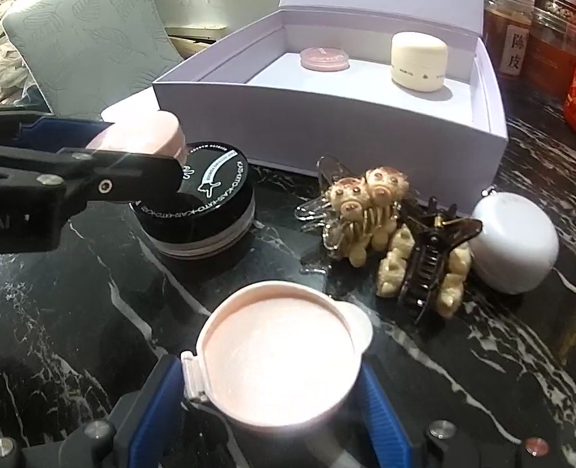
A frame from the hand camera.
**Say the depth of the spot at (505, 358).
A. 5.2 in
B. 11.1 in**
A

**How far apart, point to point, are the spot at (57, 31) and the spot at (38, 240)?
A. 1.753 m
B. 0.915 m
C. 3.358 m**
B

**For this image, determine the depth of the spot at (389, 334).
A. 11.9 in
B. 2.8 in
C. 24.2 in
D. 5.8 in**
D

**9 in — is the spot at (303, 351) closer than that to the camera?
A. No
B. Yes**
B

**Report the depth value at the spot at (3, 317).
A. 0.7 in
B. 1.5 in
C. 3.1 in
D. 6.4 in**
D

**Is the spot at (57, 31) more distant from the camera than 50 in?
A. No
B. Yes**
A

